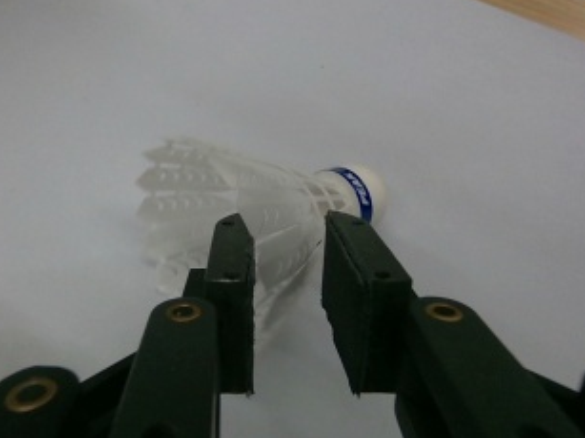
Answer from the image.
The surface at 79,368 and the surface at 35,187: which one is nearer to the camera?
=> the surface at 79,368
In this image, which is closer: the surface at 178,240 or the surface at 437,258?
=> the surface at 178,240
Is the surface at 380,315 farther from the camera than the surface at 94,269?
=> no
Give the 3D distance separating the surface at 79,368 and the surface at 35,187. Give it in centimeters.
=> approximately 7.1 cm
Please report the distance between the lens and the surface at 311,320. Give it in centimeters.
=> approximately 12.8 cm
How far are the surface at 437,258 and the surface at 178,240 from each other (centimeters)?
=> approximately 9.3 cm
